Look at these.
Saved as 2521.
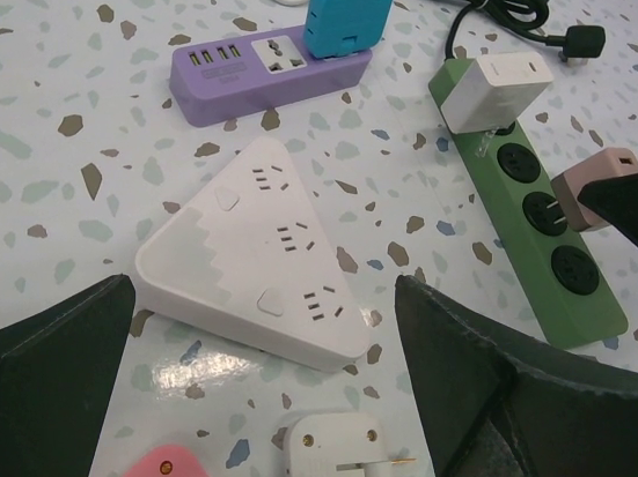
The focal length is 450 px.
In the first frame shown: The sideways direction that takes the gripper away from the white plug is left.
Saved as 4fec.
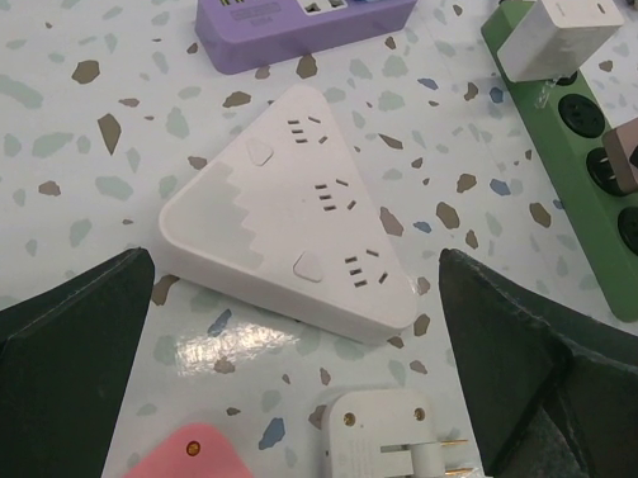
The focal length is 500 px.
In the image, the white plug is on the right.
